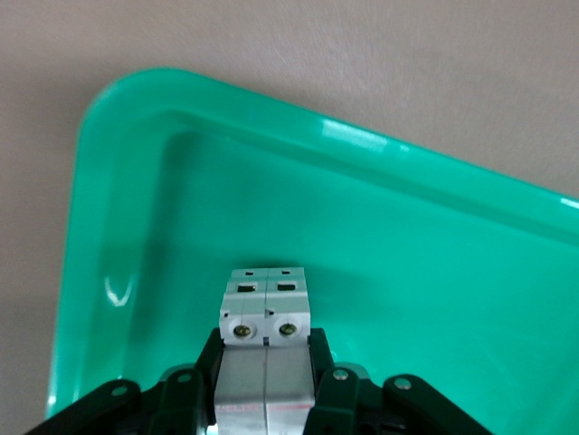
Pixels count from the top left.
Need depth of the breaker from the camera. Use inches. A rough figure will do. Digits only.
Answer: 5
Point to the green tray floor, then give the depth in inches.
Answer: (x=407, y=253), 7 inches
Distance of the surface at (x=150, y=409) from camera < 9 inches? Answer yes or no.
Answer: Yes.
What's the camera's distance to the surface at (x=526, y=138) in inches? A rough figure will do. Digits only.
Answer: 6
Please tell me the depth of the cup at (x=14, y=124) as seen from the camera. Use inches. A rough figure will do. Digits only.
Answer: No cup in this image.
